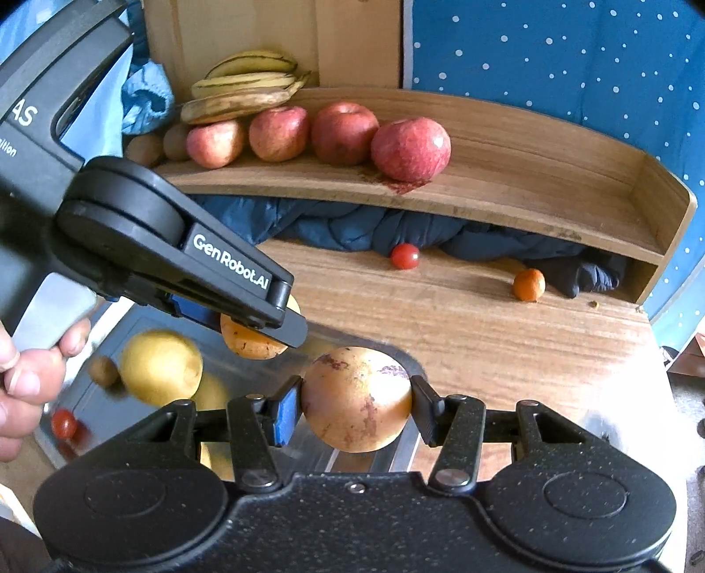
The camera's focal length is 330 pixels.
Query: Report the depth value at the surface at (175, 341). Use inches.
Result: About 7.6 inches.
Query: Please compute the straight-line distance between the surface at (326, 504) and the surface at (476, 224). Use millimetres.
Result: About 284 millimetres.
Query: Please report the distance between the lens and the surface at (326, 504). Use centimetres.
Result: About 5.0 centimetres.
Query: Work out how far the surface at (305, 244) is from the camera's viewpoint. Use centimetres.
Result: About 33.0 centimetres.
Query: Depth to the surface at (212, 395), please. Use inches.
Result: About 8.5 inches.
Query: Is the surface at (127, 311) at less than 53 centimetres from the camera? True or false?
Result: True.
